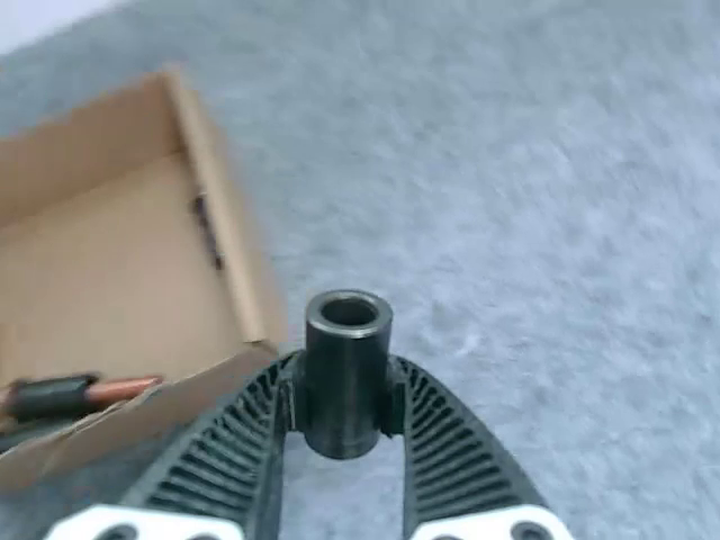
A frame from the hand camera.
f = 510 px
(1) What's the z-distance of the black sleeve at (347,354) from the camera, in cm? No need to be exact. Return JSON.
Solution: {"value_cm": 10}
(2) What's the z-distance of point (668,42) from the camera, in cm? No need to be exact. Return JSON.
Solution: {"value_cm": 26}
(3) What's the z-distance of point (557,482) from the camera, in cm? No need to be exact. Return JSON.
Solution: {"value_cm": 19}
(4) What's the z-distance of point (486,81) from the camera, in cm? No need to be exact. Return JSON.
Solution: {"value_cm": 27}
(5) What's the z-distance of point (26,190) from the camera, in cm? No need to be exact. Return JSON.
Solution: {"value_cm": 27}
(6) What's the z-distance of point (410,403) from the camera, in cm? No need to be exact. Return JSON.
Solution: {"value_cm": 11}
